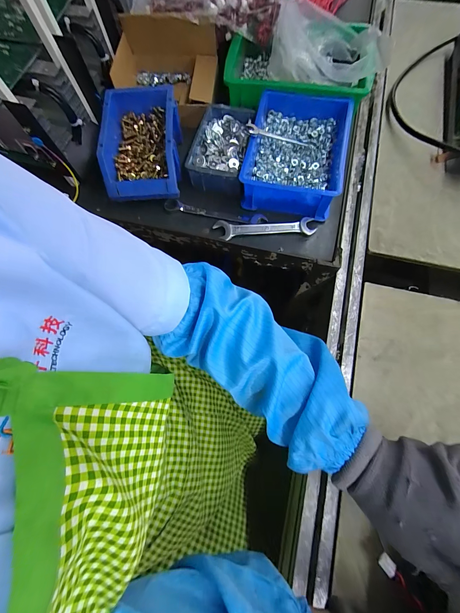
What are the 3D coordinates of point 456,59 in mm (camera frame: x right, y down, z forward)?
(452, -491, 510)

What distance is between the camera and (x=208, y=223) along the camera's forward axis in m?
0.430

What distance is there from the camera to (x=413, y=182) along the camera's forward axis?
443 millimetres

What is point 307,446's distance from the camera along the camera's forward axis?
0.228 metres

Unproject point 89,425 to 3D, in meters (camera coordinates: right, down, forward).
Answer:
(-0.098, 0.082, 0.178)

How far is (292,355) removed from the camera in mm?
253

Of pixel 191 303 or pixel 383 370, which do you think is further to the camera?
pixel 383 370

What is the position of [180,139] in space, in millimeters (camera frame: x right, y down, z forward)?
(-92, -311, 476)

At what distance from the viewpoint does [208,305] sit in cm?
23.1

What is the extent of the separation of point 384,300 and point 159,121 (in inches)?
19.00

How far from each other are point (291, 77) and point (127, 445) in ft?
1.785

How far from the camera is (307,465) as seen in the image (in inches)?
9.27

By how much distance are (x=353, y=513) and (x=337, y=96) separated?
1.910ft

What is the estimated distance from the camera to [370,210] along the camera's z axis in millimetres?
430

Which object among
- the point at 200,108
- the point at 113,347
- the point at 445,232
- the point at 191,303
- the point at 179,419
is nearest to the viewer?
the point at 113,347

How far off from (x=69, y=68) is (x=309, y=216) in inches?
17.35

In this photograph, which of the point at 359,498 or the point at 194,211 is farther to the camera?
the point at 194,211

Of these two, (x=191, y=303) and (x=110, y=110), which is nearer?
(x=191, y=303)

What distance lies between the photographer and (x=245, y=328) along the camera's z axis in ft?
0.828

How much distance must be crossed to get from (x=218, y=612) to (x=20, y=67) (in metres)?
0.680

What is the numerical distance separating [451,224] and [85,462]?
1.809 feet

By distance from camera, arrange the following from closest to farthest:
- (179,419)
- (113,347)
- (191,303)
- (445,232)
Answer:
(113,347), (191,303), (179,419), (445,232)

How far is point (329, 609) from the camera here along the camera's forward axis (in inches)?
9.40
